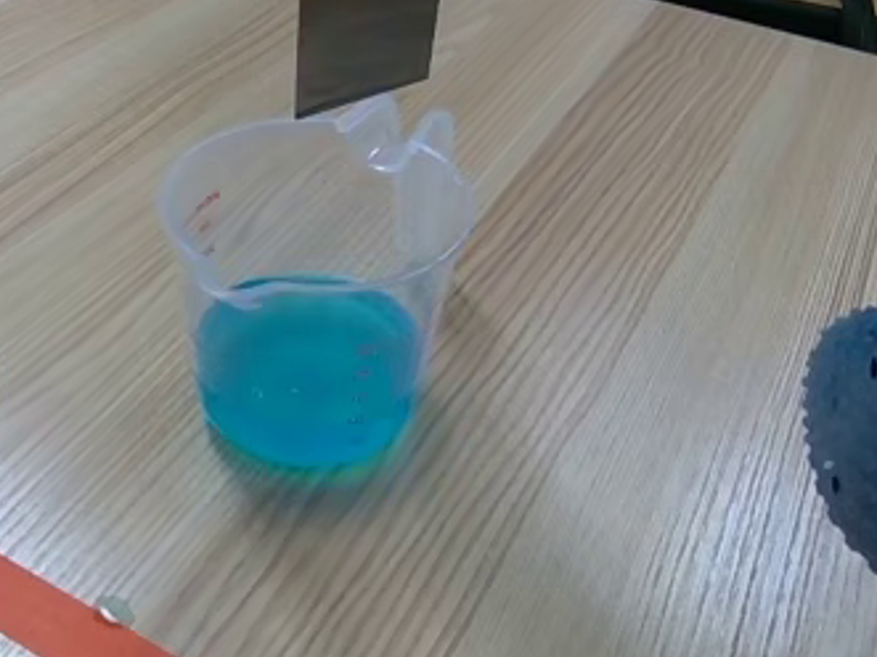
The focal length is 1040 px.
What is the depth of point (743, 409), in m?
0.374
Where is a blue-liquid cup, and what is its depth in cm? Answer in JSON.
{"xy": [319, 231], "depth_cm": 37.2}
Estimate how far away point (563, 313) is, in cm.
41.2
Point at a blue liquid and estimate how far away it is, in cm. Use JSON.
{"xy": [308, 377], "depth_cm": 31.7}
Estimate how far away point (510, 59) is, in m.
0.579
